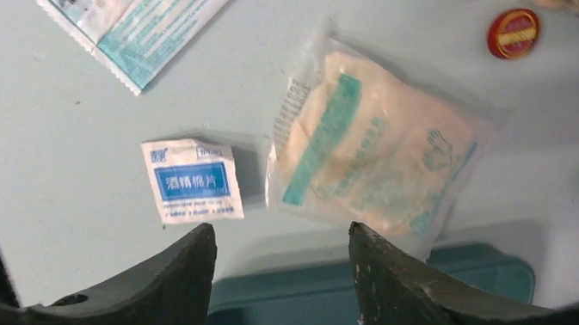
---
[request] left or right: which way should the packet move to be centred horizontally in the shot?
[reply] Right.
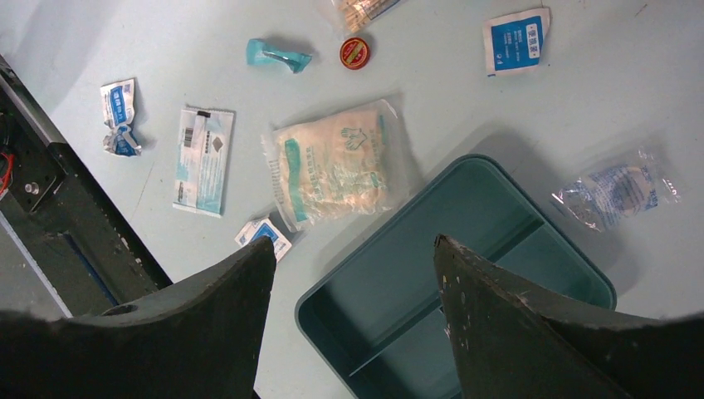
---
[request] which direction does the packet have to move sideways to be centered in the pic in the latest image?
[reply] Left.
